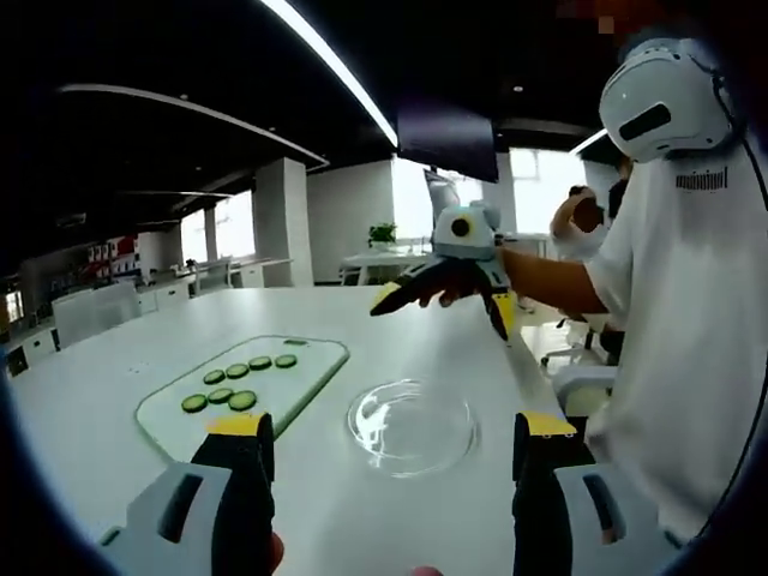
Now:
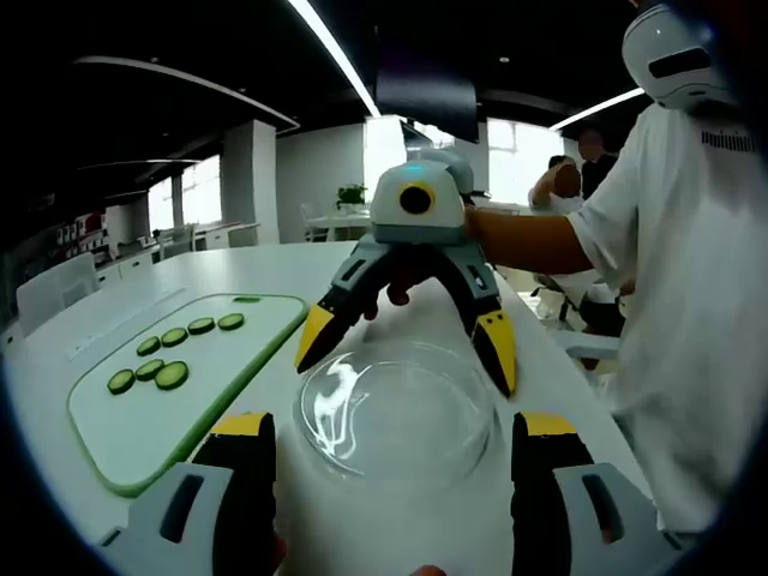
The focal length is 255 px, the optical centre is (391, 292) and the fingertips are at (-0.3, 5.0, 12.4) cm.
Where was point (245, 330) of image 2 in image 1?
[298, 368]
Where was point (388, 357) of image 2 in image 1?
[413, 390]
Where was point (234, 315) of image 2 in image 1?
[288, 355]
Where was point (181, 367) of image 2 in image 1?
[250, 395]
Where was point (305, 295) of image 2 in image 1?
[345, 340]
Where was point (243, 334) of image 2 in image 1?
[297, 371]
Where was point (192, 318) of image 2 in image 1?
[251, 356]
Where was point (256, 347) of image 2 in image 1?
[310, 382]
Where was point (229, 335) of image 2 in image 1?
[286, 371]
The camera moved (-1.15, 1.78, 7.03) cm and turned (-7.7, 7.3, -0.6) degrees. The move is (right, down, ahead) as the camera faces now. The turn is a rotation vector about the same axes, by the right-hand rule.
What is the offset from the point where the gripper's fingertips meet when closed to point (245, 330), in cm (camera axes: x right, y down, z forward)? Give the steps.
Same point in image 1: (298, 368)
Lens distortion: too large to triangulate
Depth by eye: about 21.3 cm
Right of the camera: about -14.0 cm
Down from the camera: about 3.6 cm
Offset = (right, down, depth) - fingertips = (-14.0, 3.6, 21.3) - (-0.3, 5.0, 12.4) = (-13.7, -1.4, 8.9) cm
Would the fingertips close on that exact spot? no
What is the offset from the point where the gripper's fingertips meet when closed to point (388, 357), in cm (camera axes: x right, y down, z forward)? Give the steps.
Same point in image 1: (413, 390)
Lens distortion: too large to triangulate
Depth by eye: about 18.9 cm
Right of the camera = (x - centre x) * depth / focal length = (388 - 391) * 18.9 / 255 = -0.2 cm
Down from the camera = (y - centre y) * depth / focal length = (357 - 292) * 18.9 / 255 = 4.8 cm
Offset = (right, down, depth) - fingertips = (-0.2, 4.8, 18.9) - (-0.3, 5.0, 12.4) = (0.1, -0.2, 6.5) cm
Would the fingertips close on that exact spot? no
